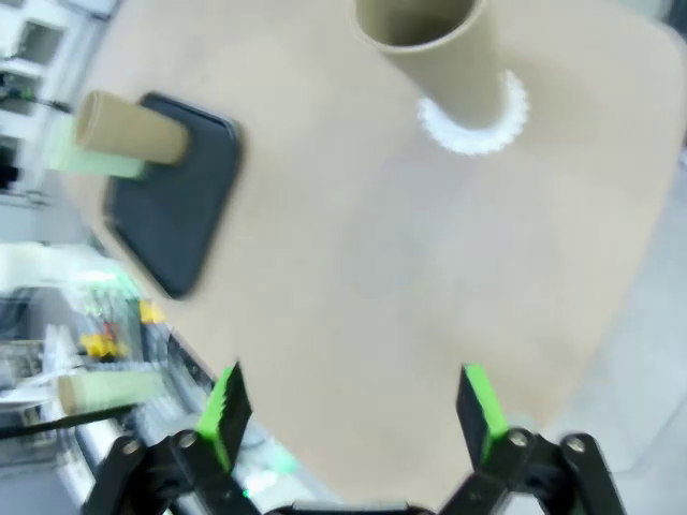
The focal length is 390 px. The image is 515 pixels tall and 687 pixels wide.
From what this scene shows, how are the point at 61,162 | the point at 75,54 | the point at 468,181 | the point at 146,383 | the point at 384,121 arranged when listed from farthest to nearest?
the point at 75,54 → the point at 146,383 → the point at 61,162 → the point at 384,121 → the point at 468,181

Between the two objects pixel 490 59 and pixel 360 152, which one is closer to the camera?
pixel 490 59

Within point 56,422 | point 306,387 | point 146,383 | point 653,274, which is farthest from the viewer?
point 653,274

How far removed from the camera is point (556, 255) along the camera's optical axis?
29.0 cm

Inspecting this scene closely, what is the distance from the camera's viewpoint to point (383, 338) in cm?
36.6

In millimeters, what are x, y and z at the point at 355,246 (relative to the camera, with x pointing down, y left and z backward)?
(-21, -6, -384)

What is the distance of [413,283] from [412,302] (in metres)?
0.017

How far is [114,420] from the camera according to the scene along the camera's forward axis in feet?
2.344

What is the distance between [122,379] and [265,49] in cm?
70.3

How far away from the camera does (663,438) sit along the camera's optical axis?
31.44 inches

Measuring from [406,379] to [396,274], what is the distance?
99mm

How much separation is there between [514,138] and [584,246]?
0.363 feet

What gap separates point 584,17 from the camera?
0.267 metres

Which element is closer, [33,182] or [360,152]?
[360,152]

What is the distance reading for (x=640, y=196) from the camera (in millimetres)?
253

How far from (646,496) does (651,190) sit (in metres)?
1.182

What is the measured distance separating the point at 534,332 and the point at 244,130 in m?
0.405

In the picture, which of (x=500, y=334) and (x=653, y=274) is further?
(x=653, y=274)

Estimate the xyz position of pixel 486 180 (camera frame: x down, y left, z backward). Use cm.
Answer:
(-7.6, -11.9, -32.1)

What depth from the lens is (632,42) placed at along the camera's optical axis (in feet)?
0.804

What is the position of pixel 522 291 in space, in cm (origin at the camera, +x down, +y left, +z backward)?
(2.0, -14.3, -30.3)

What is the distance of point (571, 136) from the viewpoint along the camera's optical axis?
282 millimetres

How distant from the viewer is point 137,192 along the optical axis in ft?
1.909
